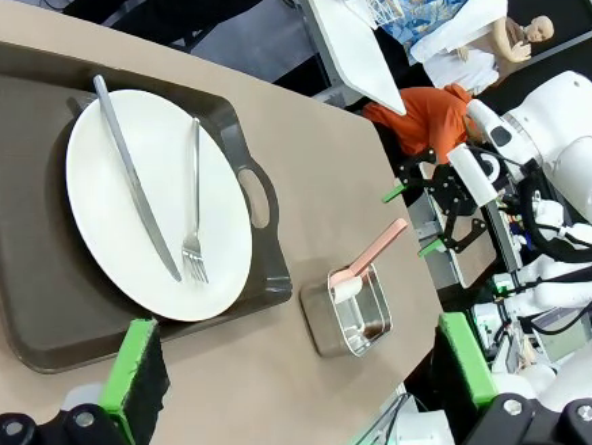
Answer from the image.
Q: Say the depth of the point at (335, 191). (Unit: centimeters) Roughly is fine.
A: Estimated at 92 cm.
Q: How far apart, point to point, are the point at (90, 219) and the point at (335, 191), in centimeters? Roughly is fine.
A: I get 57 cm.
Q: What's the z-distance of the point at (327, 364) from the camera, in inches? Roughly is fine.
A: Somewhere near 27 in.
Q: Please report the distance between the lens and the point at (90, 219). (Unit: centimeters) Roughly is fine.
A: Looks like 41 cm.
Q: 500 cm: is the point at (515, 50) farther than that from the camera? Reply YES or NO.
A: NO
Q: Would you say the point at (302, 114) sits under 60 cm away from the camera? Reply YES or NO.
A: NO
